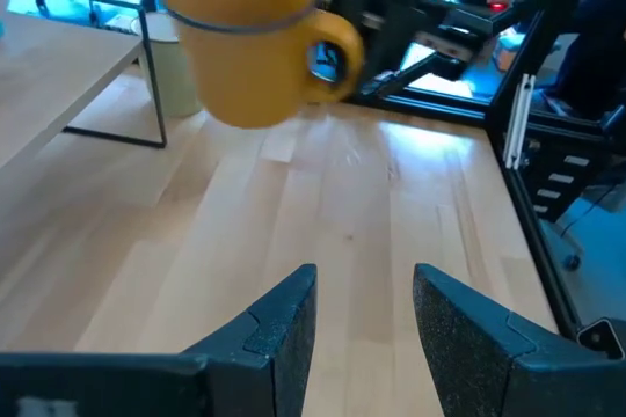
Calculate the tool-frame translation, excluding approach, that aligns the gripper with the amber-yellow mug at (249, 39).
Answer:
6.0 centimeters to the left; 7.7 centimeters up
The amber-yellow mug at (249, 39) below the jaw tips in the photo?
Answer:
no
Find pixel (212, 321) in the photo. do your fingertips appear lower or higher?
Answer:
higher
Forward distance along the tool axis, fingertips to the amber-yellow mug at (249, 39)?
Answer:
15.6 centimeters
